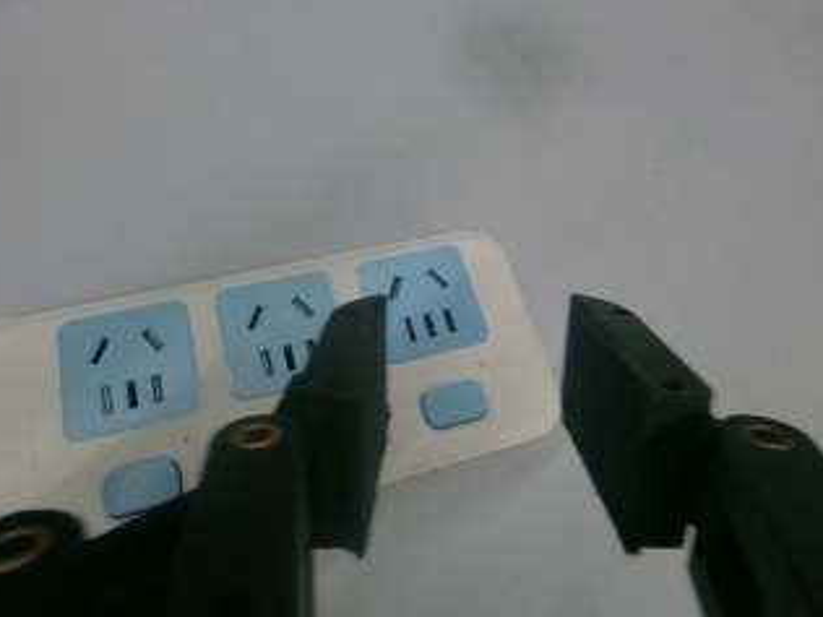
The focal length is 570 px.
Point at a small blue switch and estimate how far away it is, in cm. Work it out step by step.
Pixel: (457, 404)
Opposite edges: (423, 412), (486, 396)
Apparent size = √((486 − 423)² + (412 − 396)²) = 65 px
Real size ≈ 1.9 cm
Distance = focal length × real size / apparent size = 570 × 1.9 / 65 = 16.7 cm
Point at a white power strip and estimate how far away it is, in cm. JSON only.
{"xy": [227, 370], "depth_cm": 15.6}
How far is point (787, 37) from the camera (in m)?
0.299
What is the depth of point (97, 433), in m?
0.145
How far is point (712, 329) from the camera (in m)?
0.222
